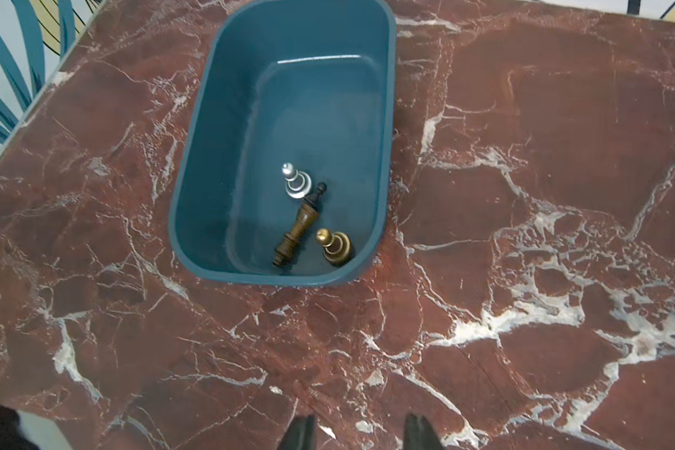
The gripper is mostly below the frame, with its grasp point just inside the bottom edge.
Of the gold pawn near (x=334, y=240) and the silver pawn near (x=298, y=182), which do my fingertips lie closer to?
Answer: The gold pawn.
